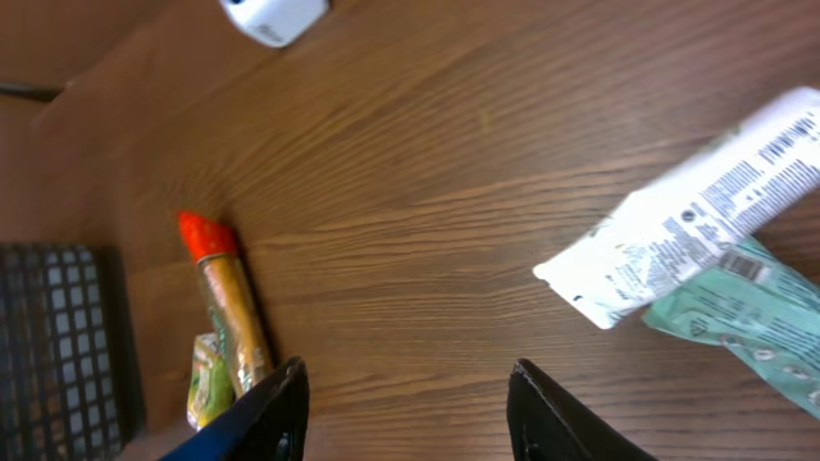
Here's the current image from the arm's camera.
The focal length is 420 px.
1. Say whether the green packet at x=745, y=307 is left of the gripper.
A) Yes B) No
B) No
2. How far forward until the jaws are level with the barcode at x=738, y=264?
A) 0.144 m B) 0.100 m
A) 0.144 m
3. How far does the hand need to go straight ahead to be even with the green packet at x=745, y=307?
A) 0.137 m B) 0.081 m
A) 0.137 m
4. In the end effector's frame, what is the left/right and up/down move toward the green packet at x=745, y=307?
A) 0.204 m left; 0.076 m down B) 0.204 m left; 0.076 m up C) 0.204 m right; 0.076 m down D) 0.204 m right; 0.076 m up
C) 0.204 m right; 0.076 m down
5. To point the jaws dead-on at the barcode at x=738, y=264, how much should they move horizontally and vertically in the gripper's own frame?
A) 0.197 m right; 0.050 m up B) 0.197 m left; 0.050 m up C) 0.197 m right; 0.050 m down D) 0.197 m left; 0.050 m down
C) 0.197 m right; 0.050 m down
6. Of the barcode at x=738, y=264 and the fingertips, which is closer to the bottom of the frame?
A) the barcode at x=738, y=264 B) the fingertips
B) the fingertips
